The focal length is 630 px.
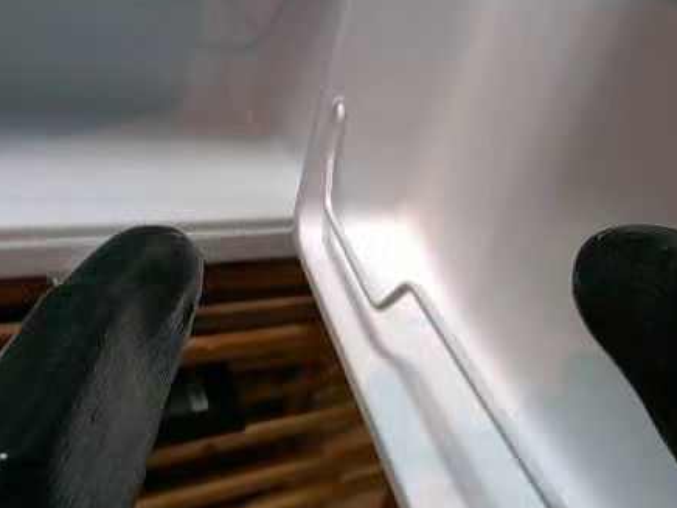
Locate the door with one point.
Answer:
(468, 348)

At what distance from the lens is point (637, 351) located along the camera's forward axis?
0.291 ft

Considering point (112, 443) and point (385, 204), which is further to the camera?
point (385, 204)

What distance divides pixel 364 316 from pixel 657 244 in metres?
0.20

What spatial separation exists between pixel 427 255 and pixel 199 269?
21.6cm

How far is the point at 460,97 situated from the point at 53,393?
256 millimetres

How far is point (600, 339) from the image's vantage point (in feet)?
0.33

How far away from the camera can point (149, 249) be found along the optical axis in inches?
3.47

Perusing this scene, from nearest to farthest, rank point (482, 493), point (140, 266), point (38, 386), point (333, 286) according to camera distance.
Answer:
point (38, 386) < point (140, 266) < point (482, 493) < point (333, 286)

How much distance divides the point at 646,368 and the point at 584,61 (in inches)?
6.44

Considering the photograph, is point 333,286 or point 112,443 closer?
point 112,443

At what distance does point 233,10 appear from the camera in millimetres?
511

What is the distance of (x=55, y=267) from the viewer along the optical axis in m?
0.38

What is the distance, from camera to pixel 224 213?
0.40m

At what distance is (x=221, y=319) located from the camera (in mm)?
436

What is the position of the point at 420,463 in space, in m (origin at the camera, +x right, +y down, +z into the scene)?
(0.028, 0.071, 0.221)

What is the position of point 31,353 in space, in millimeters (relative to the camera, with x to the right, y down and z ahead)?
(-31, 10, 64)

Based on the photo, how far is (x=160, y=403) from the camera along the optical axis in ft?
0.30
